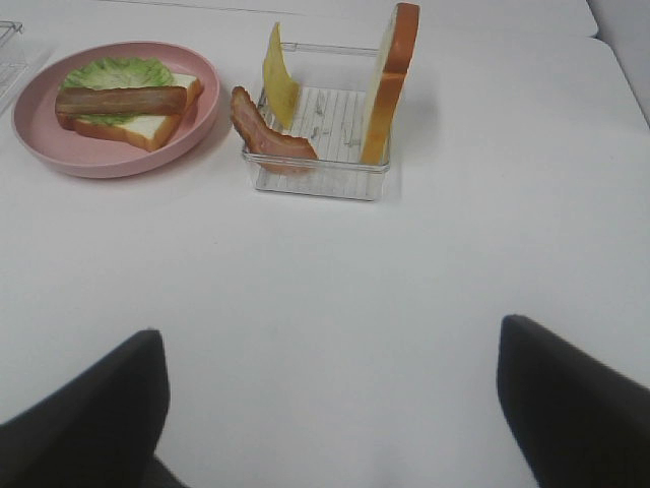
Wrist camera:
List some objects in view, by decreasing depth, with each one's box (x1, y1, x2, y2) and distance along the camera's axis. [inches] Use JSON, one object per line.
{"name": "clear plastic basket", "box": [0, 20, 27, 114], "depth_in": 24.0}
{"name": "clear plastic basket", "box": [242, 43, 390, 200], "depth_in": 23.0}
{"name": "green lettuce leaf", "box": [60, 57, 174, 125], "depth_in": 22.0}
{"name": "yellow cheese slice", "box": [263, 22, 300, 129], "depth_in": 21.3}
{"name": "pink plate", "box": [13, 42, 219, 178], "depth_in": 20.5}
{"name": "brown bacon strip", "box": [55, 86, 187, 115], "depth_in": 20.4}
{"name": "white bread slice", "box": [58, 73, 202, 151], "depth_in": 19.6}
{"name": "brown bacon strip", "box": [231, 86, 318, 174], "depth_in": 17.6}
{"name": "white bread slice", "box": [360, 3, 419, 165], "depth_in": 16.6}

